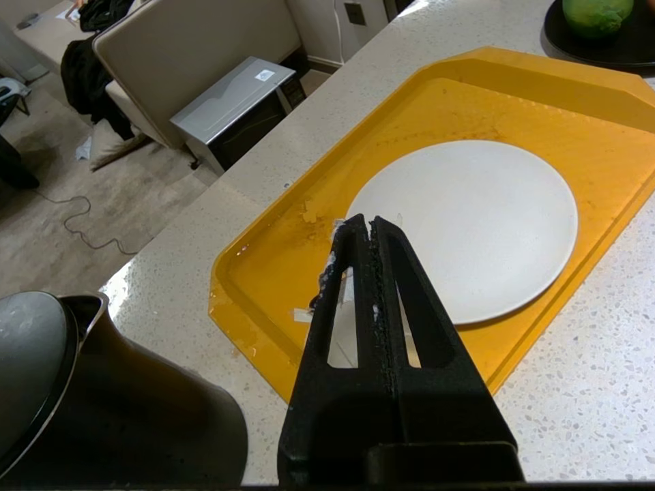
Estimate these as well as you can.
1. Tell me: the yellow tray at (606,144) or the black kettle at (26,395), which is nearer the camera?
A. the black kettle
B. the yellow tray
A
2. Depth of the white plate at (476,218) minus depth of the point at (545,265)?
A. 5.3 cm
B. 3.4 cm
A
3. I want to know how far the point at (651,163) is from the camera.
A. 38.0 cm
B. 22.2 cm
A
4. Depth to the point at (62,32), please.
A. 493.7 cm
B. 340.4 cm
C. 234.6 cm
C
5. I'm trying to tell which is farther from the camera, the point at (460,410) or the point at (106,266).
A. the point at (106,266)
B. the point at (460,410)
A
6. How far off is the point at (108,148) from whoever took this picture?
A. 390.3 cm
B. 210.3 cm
B
